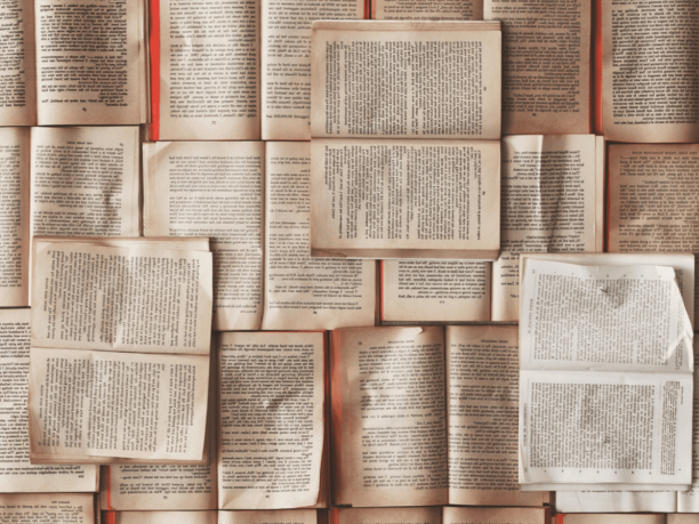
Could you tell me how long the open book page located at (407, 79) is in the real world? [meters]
0.182 m
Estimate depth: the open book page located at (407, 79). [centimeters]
86.0 cm
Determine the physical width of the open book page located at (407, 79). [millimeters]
110 mm
